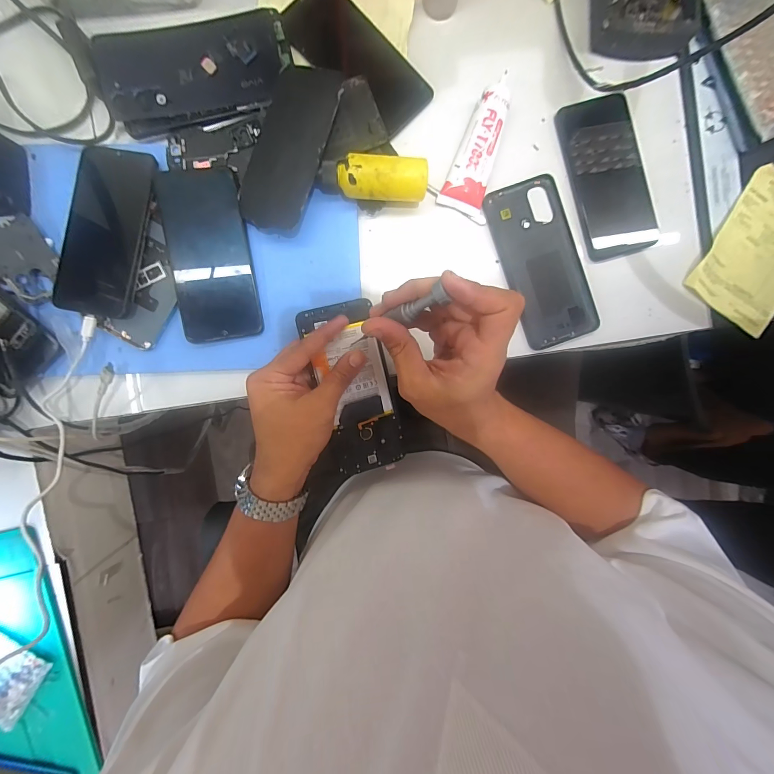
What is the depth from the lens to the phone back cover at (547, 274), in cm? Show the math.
Edges: (513, 184), (565, 342)
Physical size across the view ≈ 17.3 cm
Size in the image = √((565 - 513)² + (342 - 184)²) = 166 px
Focal length ≈ 340 px
Distance from the camera = focal length × physical size / size in the image = 340 × 17.3 / 166 = 35.4 cm
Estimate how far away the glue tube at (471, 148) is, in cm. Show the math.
Edges: (505, 70), (474, 222)
Physical size across the view ≈ 15.5 cm
Size in the image = √((505 - 474)² + (222 - 70)²) = 155 px
Distance from the camera = focal length × physical size / size in the image = 340 × 15.5 / 155 = 34.0 cm
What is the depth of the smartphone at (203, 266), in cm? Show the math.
Edges: (191, 169), (227, 340)
Physical size across the view ≈ 16.7 cm
Size in the image = √((227 - 191)² + (340 - 169)²) = 175 px
Distance from the camera = focal length × physical size / size in the image = 340 × 16.7 / 175 = 32.4 cm
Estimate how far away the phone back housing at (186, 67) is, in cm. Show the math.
Edges: (98, 81), (283, 52)
Physical size across the view ≈ 17.6 cm
Size in the image = √((283 - 98)² + (81 - 52)²) = 187 px
Distance from the camera = focal length × physical size / size in the image = 340 × 17.6 / 187 = 32.0 cm
